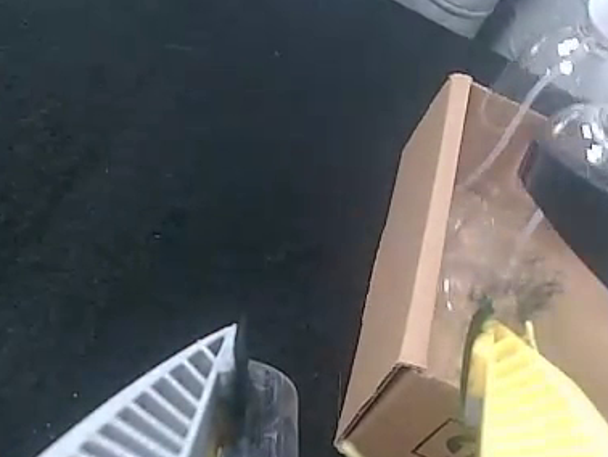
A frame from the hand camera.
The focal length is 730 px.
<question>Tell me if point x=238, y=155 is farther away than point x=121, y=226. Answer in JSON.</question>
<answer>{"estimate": true}</answer>
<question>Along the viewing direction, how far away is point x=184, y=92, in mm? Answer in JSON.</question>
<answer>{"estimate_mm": 301}</answer>
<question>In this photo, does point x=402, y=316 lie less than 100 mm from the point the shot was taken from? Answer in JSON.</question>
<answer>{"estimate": false}</answer>
